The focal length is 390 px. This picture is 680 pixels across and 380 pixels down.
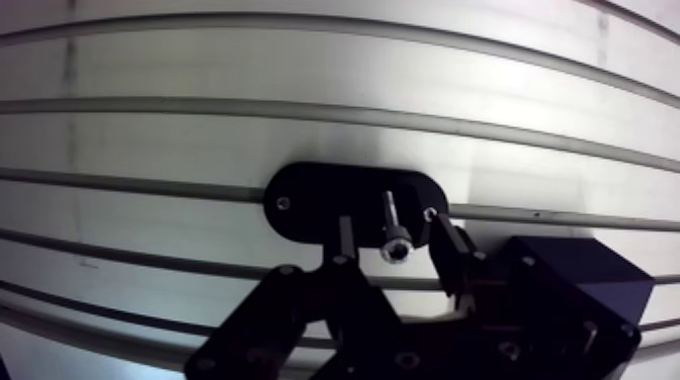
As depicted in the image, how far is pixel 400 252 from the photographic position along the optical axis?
0.17 meters

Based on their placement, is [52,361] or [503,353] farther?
[52,361]

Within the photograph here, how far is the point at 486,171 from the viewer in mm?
217

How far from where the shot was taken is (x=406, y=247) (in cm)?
17.4

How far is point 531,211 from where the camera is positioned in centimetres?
22.7

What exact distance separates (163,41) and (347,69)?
4.23 inches

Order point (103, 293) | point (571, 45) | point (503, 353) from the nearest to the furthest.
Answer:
point (503, 353), point (571, 45), point (103, 293)

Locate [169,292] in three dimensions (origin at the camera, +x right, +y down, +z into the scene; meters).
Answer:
(-0.104, 0.066, 0.239)

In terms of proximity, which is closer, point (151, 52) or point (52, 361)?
point (151, 52)

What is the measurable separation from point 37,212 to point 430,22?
0.29 meters

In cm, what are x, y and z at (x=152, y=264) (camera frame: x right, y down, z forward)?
(-11.4, 4.6, 23.6)

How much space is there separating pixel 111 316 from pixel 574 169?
0.34 m

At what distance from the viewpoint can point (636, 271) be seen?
0.17 metres

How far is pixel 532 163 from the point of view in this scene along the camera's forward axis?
21.6 centimetres

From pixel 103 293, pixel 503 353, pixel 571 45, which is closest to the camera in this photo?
pixel 503 353

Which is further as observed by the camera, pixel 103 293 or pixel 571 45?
pixel 103 293

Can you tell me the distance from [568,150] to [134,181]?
281 millimetres

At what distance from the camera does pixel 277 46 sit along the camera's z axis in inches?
7.87

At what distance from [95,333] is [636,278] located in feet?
1.22

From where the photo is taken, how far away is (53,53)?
0.20 m

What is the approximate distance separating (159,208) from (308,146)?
3.92 inches

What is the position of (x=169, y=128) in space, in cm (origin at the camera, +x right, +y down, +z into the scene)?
(-9.0, -3.8, 21.1)

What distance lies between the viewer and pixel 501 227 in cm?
22.7
